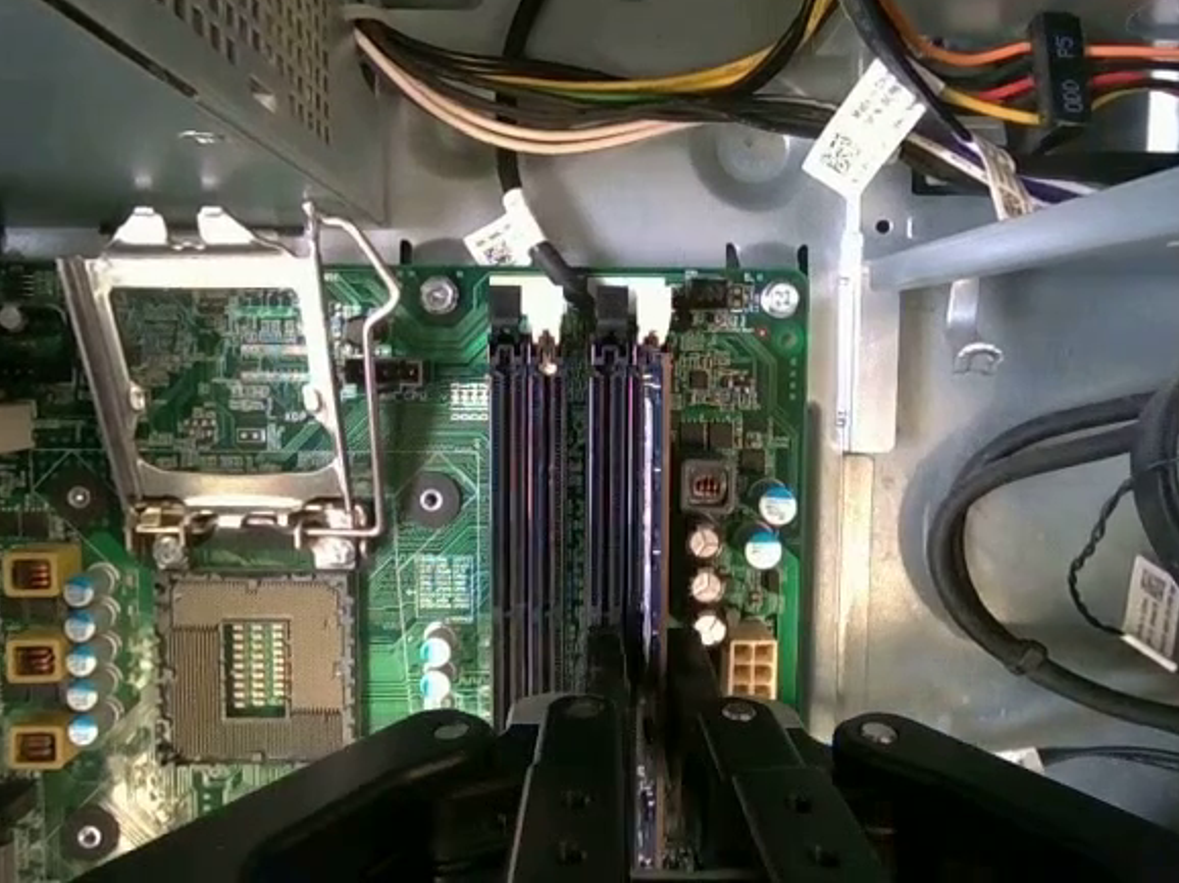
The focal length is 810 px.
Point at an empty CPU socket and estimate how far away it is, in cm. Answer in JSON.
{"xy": [258, 665], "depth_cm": 17.2}
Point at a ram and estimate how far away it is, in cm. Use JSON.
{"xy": [649, 518], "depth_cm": 15.4}
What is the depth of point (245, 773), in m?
0.175
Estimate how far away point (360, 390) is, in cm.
16.6
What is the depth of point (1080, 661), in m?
0.189
